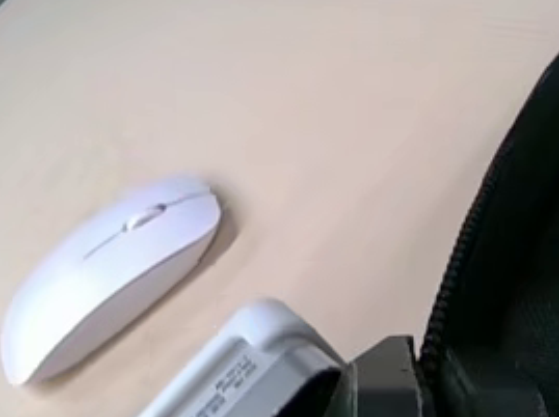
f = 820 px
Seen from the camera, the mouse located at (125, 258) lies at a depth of 0.31 m.
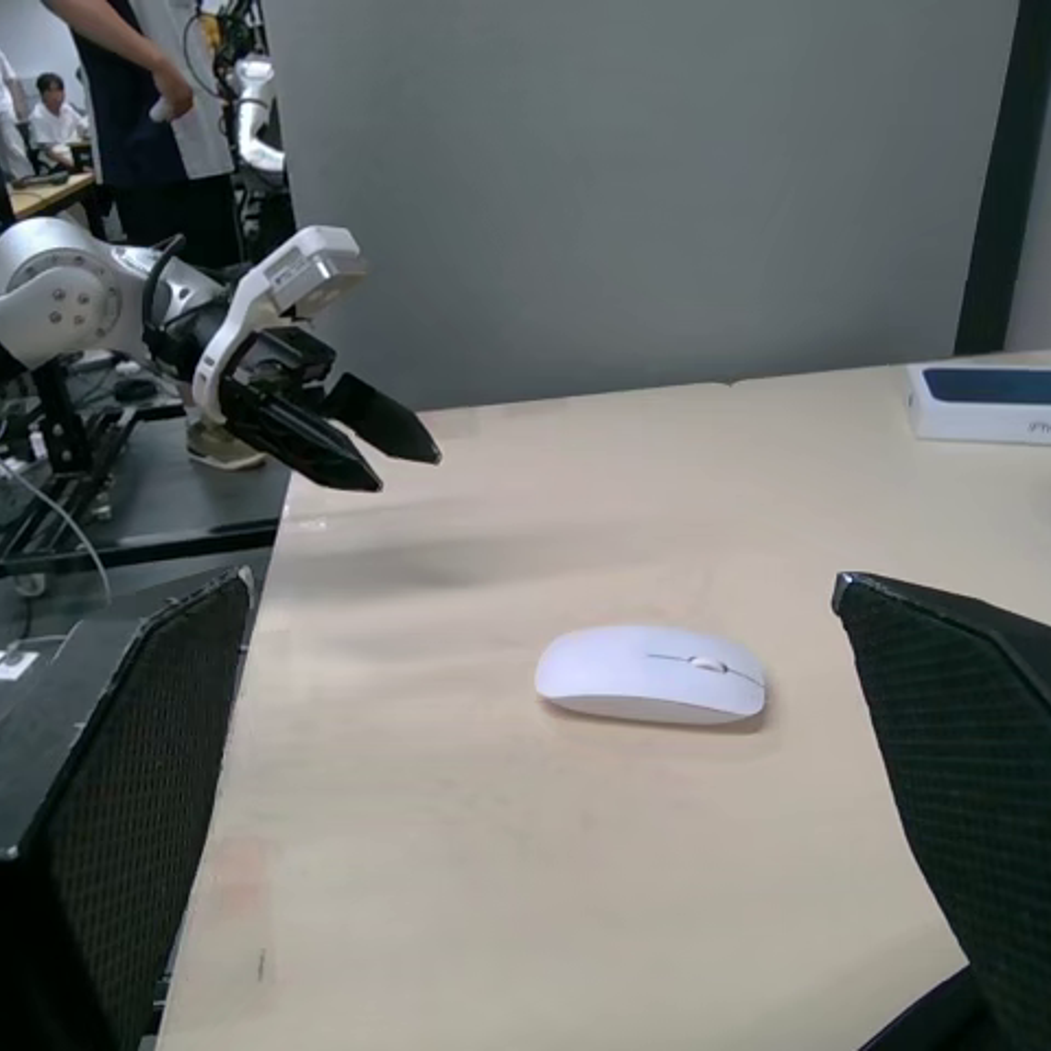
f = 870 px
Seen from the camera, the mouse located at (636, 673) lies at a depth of 0.41 m.
